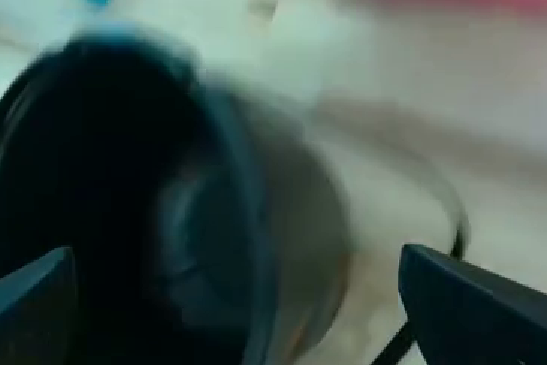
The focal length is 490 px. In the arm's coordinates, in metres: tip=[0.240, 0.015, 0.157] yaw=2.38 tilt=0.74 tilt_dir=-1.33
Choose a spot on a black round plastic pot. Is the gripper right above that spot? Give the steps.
Black round plastic pot: pixel (132, 169)
Where the gripper would land: (430, 233)
Offset right in the image ≈ -0.150 m
Offset up in the image ≈ 0.034 m
Image right, in the arm's axes = (cos(yaw), sin(yaw)) = (cos(2.38), sin(2.38)) = (-0.724, 0.690)
Image up, in the arm's axes = (-sin(yaw), cos(yaw)) = (-0.690, -0.724)
Move = offset right · image right + offset up · image up = -0.150 · (-0.724, 0.690) + 0.034 · (-0.690, -0.724) = (0.085, -0.128) m
Target = tip + move = (0.240, 0.015) + (0.085, -0.128) = (0.325, -0.113) m
Length of the move = √(0.085² + (-0.128)²) = 0.154 m
Lined up (within 0.02 m)? 0.154 ≥ 0.02, so no
